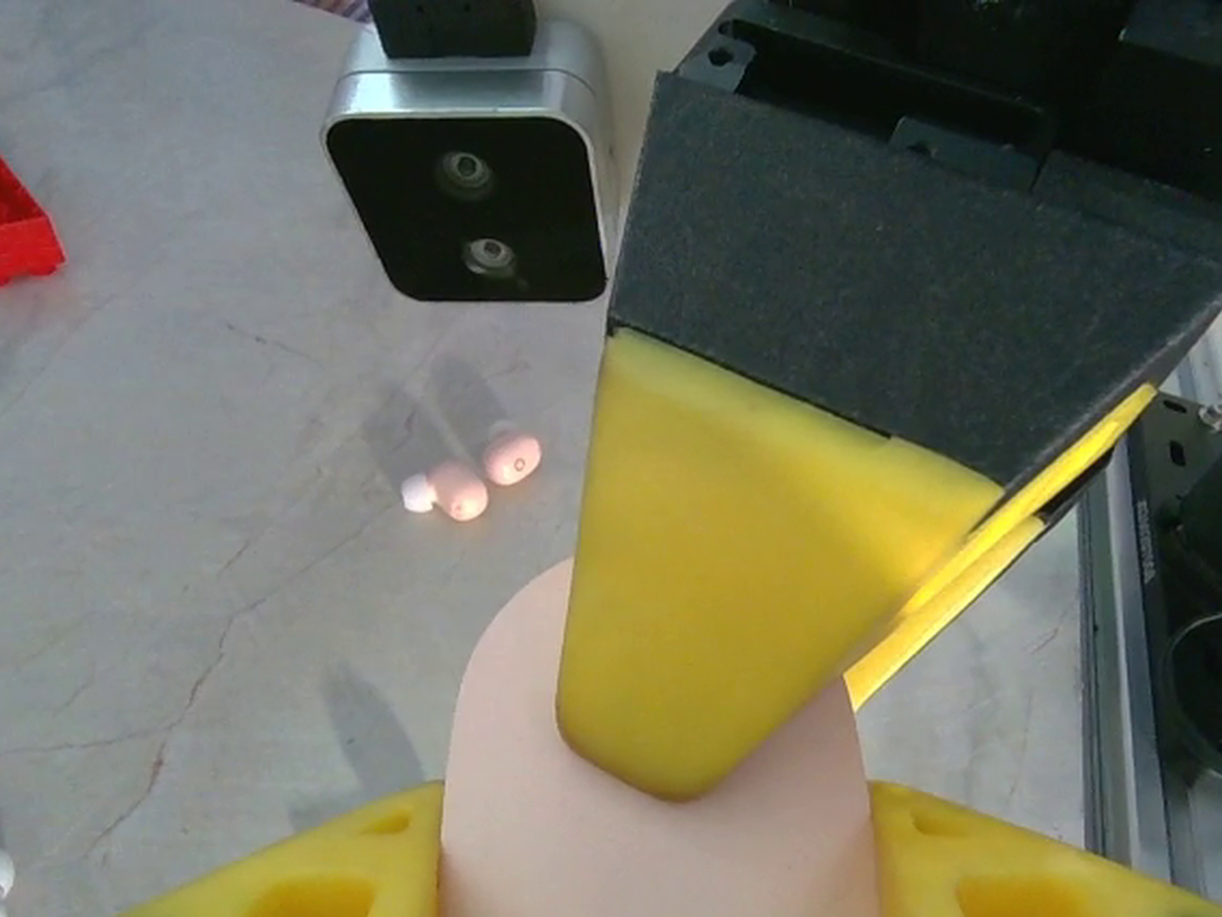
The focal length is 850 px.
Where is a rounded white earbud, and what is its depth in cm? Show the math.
Location: (448, 489)
Endpoints: (403, 490), (487, 490)
Apparent size = 487 - 403 = 84 px
Physical size: about 2.7 cm
Depth = focal length * physical size / apparent size = 850 * 2.7 / 84 = 27.3 cm
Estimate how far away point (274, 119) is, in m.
0.429
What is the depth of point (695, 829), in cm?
7.5
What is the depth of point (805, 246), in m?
0.070
